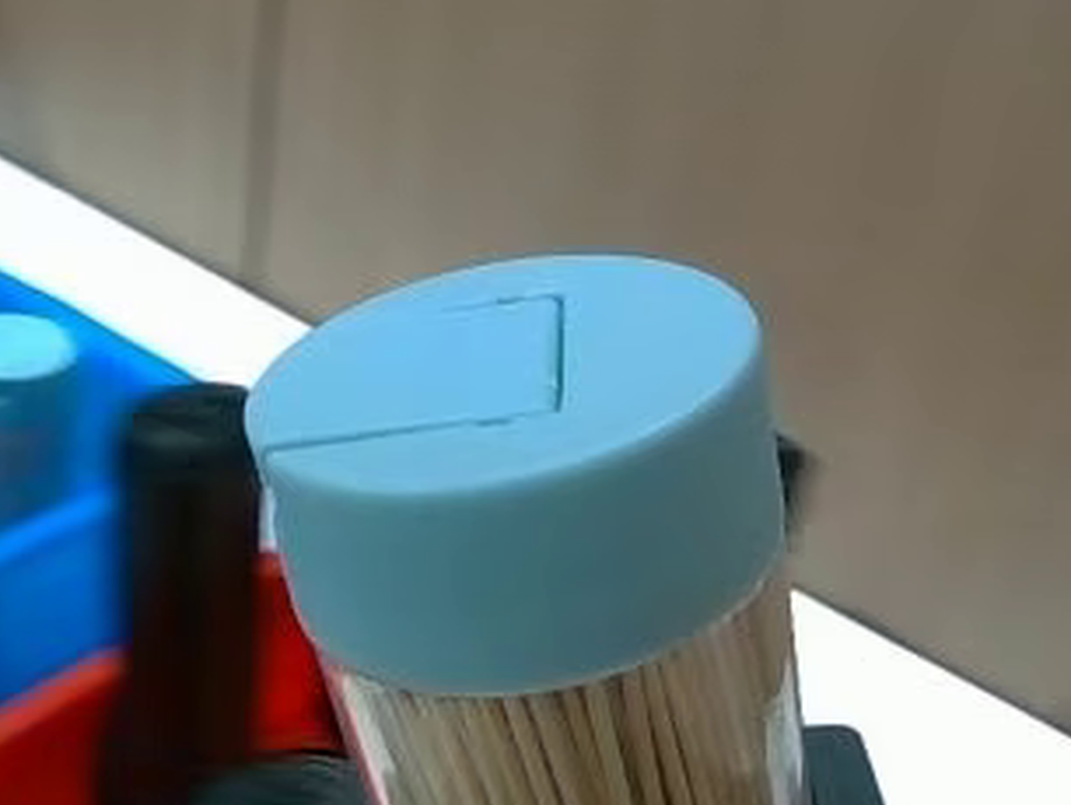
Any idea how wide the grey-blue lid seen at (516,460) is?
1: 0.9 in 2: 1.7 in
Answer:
2
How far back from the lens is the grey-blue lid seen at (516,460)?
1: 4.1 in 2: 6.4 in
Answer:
1
